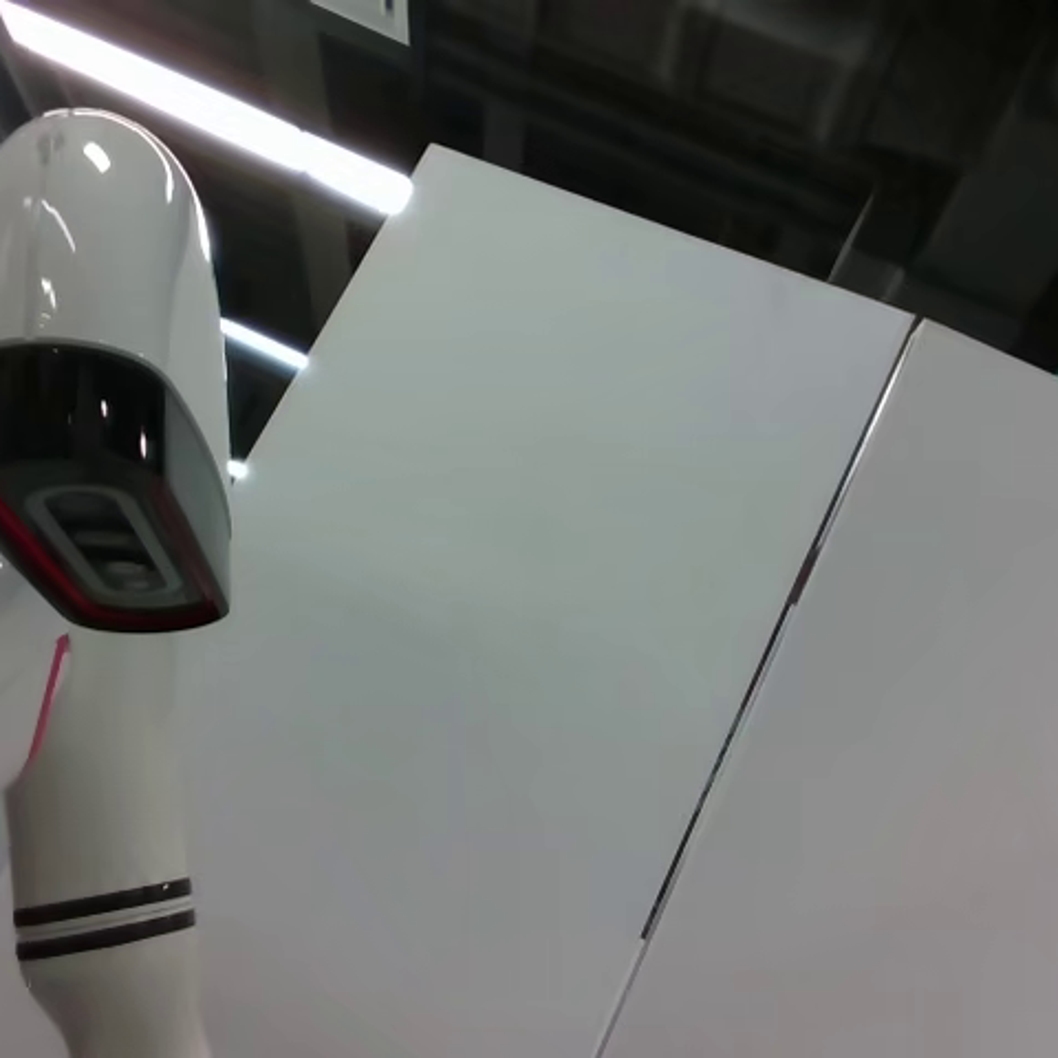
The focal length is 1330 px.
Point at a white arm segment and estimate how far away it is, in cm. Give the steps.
Location: (102, 887)
Endpoints: (12, 854), (183, 840)
Size in pixels = √((183 − 12)² + (854 − 840)²) = 172 px
Physical size ≈ 6.4 cm
Distance from the camera = focal length × physical size ÷ size in pixels = 1330 × 6.4 ÷ 172 = 49.5 cm
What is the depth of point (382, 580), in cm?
93.3
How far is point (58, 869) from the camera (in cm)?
51.2
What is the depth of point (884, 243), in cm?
336.0
